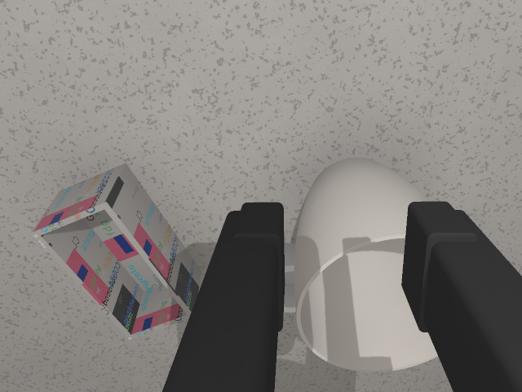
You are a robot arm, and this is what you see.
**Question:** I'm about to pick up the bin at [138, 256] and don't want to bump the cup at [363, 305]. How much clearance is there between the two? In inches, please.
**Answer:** 3.0 inches.

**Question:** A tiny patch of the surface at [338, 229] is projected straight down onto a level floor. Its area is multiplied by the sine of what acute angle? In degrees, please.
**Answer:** 2 deg.

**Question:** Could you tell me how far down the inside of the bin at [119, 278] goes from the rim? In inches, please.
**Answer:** 1.5 inches.

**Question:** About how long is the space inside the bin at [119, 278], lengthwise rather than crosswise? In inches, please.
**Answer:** 3.4 inches.

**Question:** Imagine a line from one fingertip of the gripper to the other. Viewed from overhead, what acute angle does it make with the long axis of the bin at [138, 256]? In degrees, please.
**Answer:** 68 deg.

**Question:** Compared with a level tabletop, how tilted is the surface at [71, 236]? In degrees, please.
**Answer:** 90 deg.

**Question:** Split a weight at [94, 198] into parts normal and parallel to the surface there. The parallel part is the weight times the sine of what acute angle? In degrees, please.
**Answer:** 90 deg.

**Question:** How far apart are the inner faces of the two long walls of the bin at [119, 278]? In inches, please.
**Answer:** 1.6 inches.

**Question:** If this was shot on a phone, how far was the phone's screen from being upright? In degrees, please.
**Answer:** 58 deg.

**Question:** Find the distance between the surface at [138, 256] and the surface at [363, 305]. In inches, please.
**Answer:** 5.9 inches.

